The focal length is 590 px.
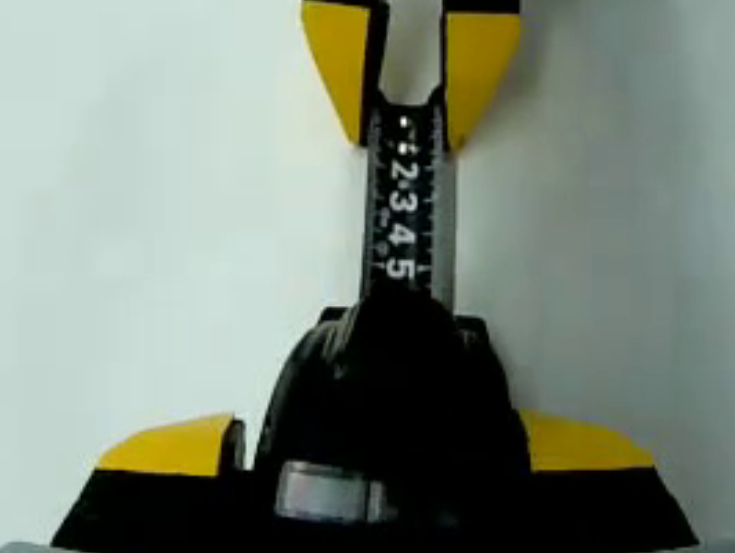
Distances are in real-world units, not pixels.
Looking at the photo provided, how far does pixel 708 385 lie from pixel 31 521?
0.765ft

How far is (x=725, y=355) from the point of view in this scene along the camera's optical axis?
6.84 inches

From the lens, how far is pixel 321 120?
0.196 meters

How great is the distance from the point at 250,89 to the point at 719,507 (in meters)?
0.223

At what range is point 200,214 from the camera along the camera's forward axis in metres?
0.190

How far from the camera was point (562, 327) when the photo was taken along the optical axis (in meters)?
0.180

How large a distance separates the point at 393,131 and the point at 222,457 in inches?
4.81

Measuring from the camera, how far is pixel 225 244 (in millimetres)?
187

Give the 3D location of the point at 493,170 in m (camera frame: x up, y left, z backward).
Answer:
(0.035, -0.043, -0.192)

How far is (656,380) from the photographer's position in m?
0.174

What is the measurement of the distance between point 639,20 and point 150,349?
0.724ft

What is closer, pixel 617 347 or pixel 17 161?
pixel 617 347

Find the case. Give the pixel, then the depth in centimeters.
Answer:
(379, 504), 8.9 centimeters

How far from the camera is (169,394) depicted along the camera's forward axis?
17.7 centimetres

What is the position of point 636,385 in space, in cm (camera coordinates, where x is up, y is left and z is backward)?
(-3.9, -8.6, -17.5)

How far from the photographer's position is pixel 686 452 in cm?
16.8
